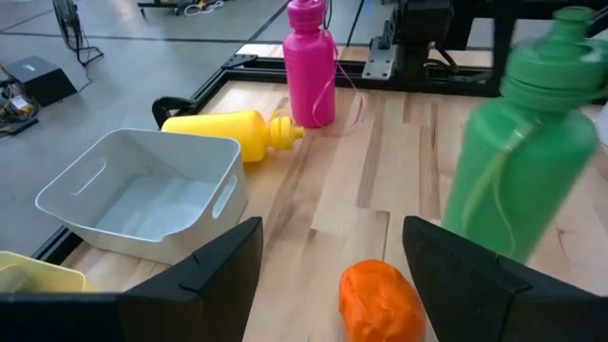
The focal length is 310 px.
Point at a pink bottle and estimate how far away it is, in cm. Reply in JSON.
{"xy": [309, 46], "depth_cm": 40.9}
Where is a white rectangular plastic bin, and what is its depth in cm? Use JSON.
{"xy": [148, 196], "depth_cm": 41.5}
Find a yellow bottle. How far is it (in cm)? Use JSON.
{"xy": [241, 126], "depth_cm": 41.3}
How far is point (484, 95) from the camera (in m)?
0.514
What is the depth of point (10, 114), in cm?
238.4
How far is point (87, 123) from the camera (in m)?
2.290
